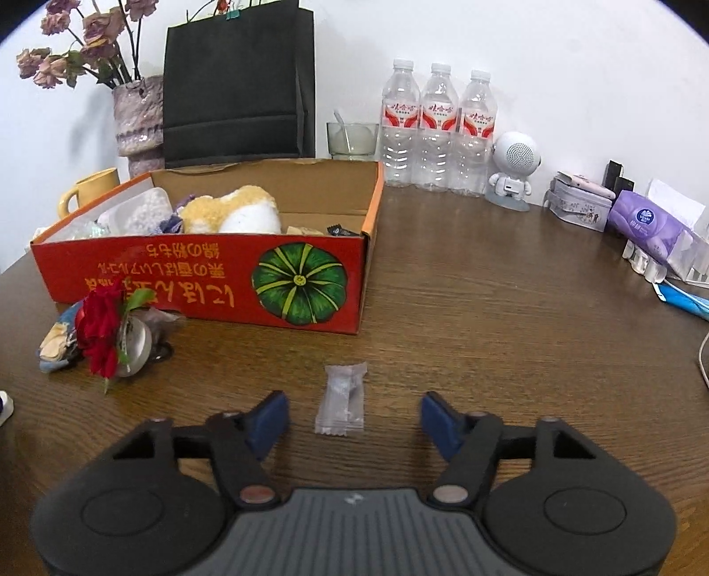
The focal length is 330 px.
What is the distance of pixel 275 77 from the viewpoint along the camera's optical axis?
1.251ft

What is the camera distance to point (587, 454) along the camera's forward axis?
6.4 cm

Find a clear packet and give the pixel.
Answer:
(342, 400)

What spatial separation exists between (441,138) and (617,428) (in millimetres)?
481

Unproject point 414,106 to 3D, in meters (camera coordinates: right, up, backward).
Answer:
(0.095, 0.341, -0.443)

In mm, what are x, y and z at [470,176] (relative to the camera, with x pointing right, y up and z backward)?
(199, 248, -509)

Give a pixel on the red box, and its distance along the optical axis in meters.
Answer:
(200,275), 0.200 meters

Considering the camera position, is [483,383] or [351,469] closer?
[351,469]

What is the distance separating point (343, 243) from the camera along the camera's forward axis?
17.8cm

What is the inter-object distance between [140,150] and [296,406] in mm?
589

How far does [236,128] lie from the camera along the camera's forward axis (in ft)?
1.430

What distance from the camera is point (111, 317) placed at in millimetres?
151

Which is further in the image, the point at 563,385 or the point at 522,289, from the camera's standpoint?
the point at 522,289

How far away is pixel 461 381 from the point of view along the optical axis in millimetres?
193

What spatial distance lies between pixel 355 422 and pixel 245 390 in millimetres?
67

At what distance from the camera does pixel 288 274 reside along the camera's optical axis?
0.638 ft

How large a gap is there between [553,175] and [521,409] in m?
0.548

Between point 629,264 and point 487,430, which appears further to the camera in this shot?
point 629,264

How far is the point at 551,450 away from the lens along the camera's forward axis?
0.066m
